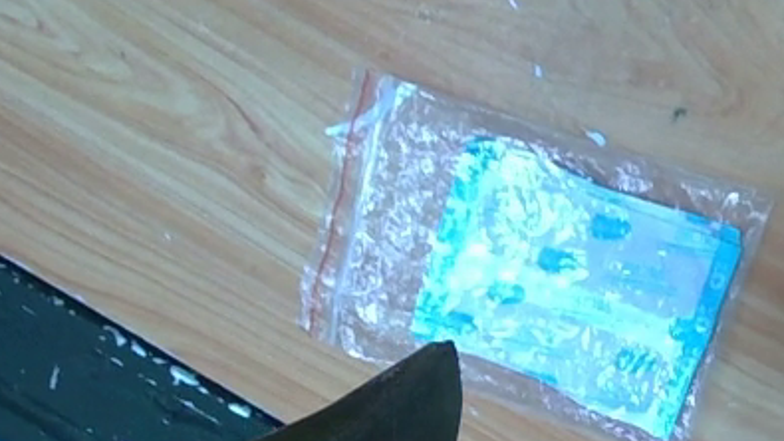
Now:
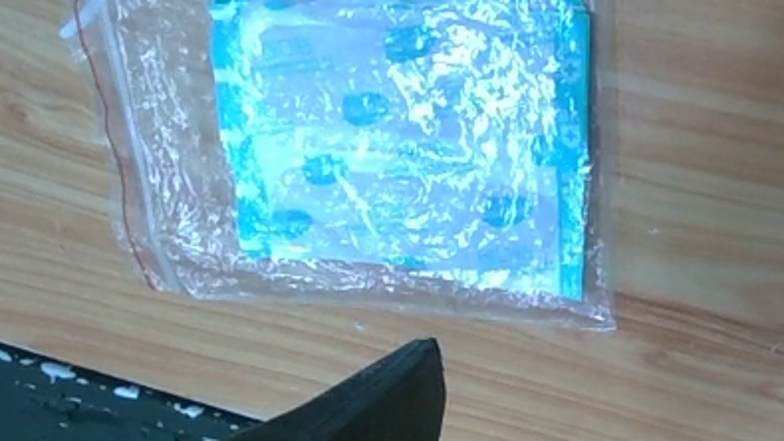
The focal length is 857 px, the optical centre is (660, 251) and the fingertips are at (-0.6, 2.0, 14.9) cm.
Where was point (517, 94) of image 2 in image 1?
[673, 285]
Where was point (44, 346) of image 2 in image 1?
[182, 353]
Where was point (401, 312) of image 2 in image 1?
[515, 411]
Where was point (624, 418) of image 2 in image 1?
out of view
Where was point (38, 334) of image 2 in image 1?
[182, 342]
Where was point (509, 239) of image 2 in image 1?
[626, 382]
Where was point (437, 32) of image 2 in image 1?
[631, 226]
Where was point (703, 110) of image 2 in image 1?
out of view
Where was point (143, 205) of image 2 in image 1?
[339, 274]
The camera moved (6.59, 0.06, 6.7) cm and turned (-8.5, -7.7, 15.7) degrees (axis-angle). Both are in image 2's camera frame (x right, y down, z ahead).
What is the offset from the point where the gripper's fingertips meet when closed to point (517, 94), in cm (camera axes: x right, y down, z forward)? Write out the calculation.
Same point in image 1: (673, 285)
Lens distortion: small
Corrected for the turn = (673, 285) rotated by (8.5, 7.7, -15.7) degrees = (780, 138)
Shift in x = 780 - 517 = 263 px
Pixels from centre = 780 - 660 = 120 px
Depth = (focal length * move right - pixels from centre * move ahead) / shift = (857 * 6.59 - 120 * 6.7) / 263 = (5647.63 - 804) / 263 = 4843.63 / 263 = 18.4 cm
Right of the camera = (x - centre x) * depth / focal length = (517 - 660) * 18.4 / 857 = -3.1 cm
Down from the camera = (y - centre y) * depth / focal length = (94 - 251) * 18.4 / 857 = -3.4 cm
Offset = (right, down, depth) - fingertips = (-3.1, -3.4, 18.4) - (-0.6, 2.0, 14.9) = (-2.5, -5.4, 3.5) cm
If I closed now, would that point be between the fingertips? no
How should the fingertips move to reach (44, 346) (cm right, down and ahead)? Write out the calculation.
Same point in image 1: (182, 353)
Lens distortion: small
Corrected for the turn = (182, 353) rotated by (8.5, 7.7, -15.7) degrees = (353, 326)
Shift in x = 353 - 44 = 309 px
Pixels from centre = 353 - 660 = -307 px
Depth = (focal length * move right - pixels from centre * move ahead) / shift = (857 * 6.59 - (-307) * 6.7) / 309 = (5647.63 - (-2056.9)) / 309 = 7704.53 / 309 = 24.9 cm
Right of the camera ~ -18.1 cm
Down from the camera ~ 2.8 cm
Offset = (right, down, depth) - fingertips = (-18.1, 2.8, 24.9) - (-0.6, 2.0, 14.9) = (-17.5, 0.8, 10.0) cm
If I closed now, would that point be between the fingertips? no
